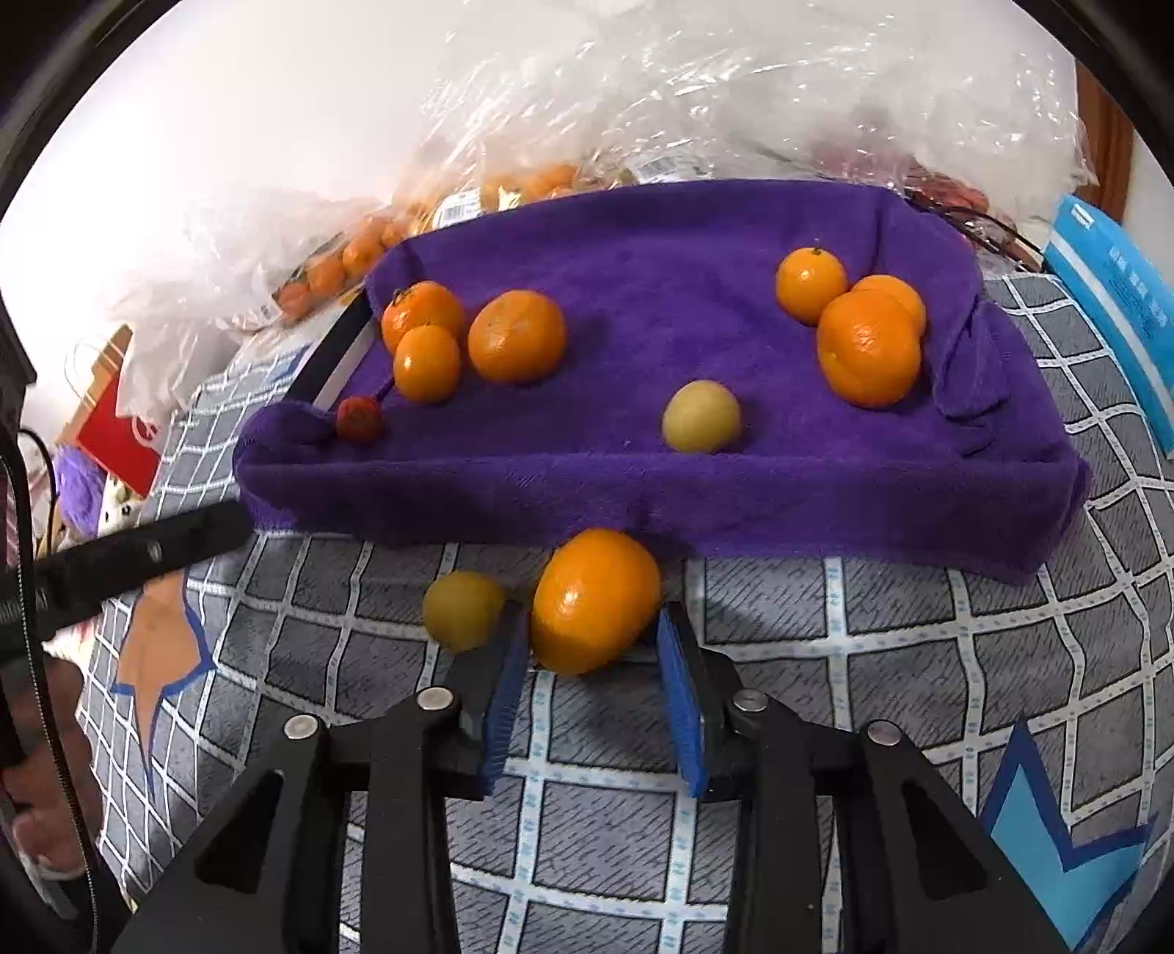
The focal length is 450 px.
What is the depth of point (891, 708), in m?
0.093
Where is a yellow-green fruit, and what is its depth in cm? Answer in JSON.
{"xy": [703, 415], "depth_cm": 13.4}
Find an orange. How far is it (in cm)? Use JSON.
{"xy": [596, 594], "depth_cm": 10.6}
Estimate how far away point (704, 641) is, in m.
0.120
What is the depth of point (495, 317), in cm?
16.9
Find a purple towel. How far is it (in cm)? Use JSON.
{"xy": [972, 475], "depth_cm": 8.7}
